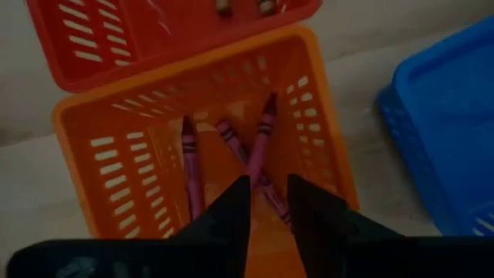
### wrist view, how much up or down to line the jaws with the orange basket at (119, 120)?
2.1 cm up.

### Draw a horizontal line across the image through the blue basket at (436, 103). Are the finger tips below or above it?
Below.

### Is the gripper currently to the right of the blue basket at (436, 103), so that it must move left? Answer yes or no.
No.

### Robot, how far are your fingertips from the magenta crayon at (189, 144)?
6.6 cm.

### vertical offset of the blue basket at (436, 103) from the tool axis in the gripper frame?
2.7 cm up.

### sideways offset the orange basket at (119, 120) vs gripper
7.7 cm left.

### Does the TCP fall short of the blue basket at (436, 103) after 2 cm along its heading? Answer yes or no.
Yes.

